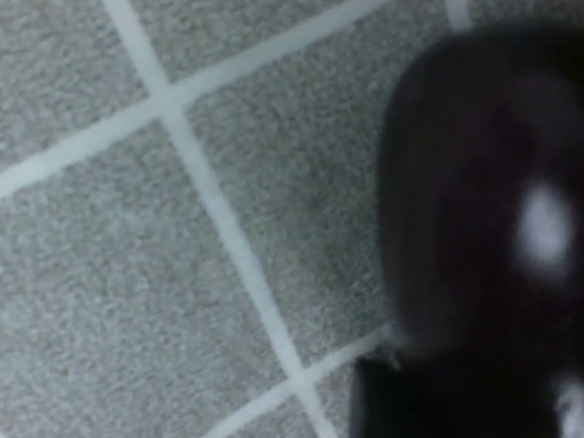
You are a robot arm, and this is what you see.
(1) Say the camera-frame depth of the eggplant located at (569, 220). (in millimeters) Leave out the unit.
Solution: 93
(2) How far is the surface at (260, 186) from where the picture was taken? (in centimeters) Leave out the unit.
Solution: 10.9
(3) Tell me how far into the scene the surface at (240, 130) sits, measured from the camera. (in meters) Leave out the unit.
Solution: 0.105
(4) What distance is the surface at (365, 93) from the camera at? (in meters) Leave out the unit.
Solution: 0.110
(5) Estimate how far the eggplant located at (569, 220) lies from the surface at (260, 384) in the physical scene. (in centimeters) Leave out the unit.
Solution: 4.9
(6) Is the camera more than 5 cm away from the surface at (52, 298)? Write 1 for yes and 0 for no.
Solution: 1
